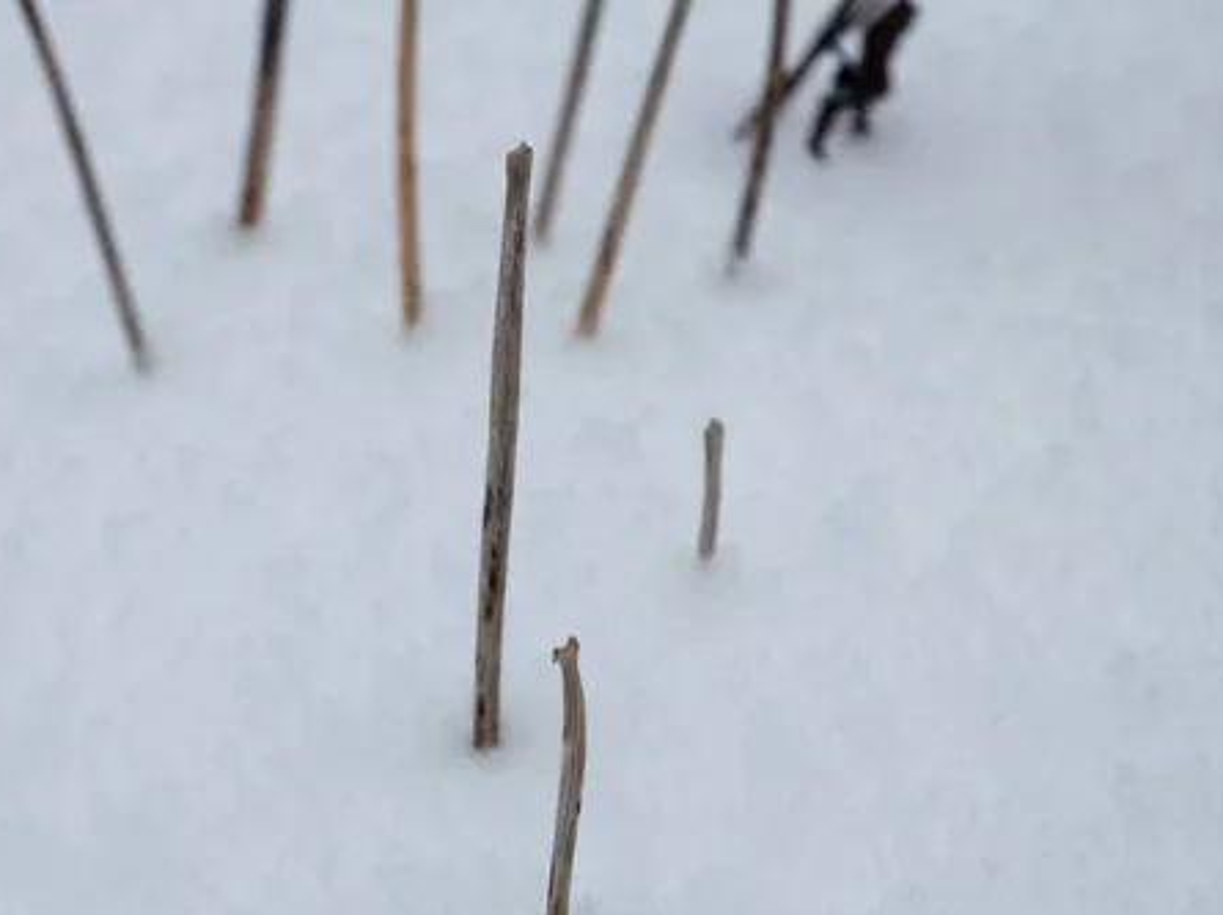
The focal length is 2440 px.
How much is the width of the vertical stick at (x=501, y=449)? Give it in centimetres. 0.6
